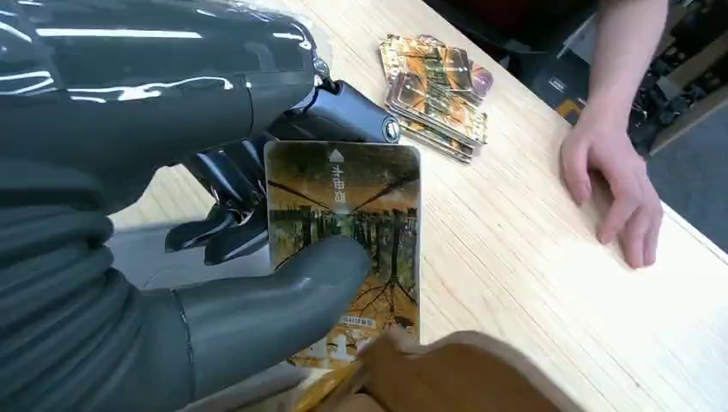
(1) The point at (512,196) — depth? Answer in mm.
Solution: about 309 mm
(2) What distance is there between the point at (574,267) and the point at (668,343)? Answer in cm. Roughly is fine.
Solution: about 9 cm
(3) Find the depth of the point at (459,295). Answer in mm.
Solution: about 239 mm
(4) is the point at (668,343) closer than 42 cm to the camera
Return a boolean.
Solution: true
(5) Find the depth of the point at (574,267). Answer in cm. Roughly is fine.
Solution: about 29 cm
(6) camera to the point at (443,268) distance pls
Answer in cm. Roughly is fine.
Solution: about 25 cm
